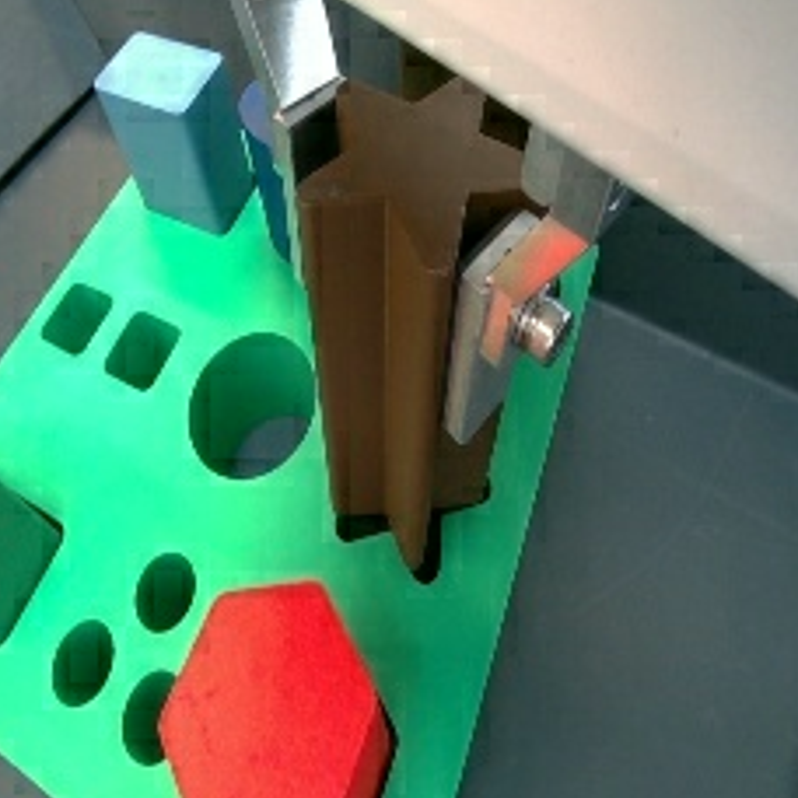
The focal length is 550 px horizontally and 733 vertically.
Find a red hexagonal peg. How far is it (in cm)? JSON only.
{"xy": [278, 733], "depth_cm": 12.5}
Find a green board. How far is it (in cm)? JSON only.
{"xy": [92, 414], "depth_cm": 22.9}
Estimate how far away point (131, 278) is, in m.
0.26
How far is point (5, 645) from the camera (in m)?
0.19
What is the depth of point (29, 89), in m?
0.38
